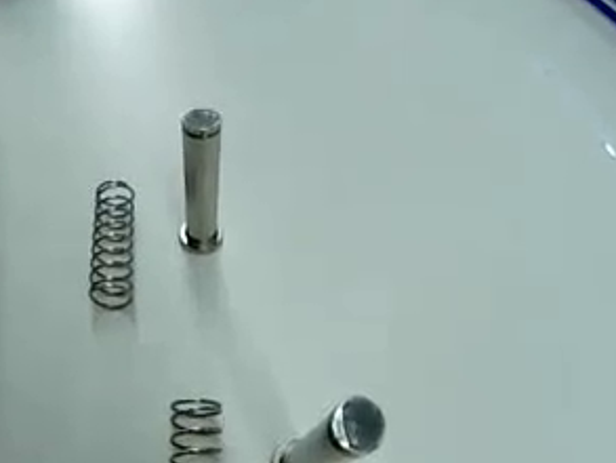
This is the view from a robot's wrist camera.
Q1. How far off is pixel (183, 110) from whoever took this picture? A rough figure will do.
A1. 22 centimetres

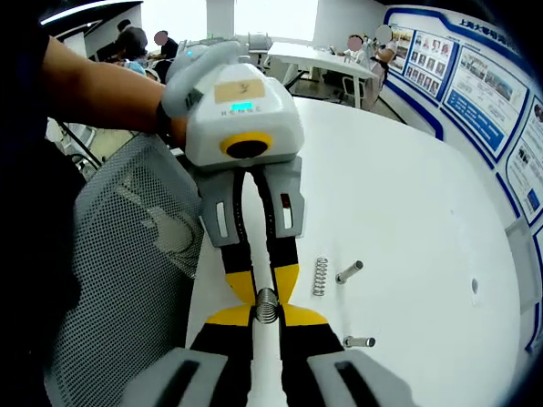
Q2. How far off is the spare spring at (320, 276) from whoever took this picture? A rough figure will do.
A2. 24 centimetres

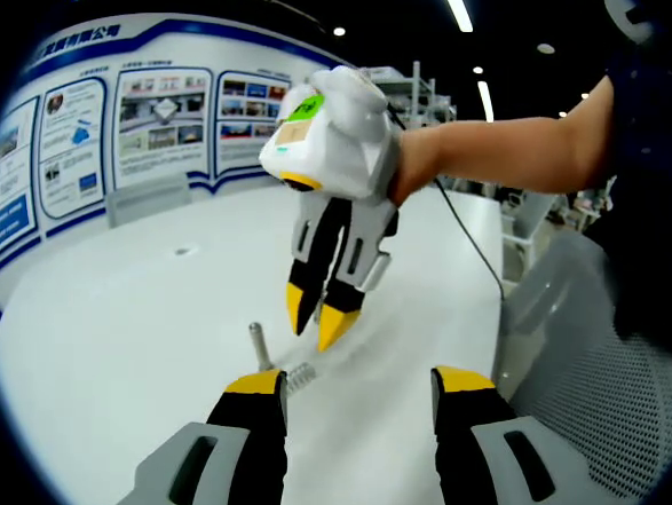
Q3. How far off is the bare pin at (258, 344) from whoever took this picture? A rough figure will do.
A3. 19 centimetres

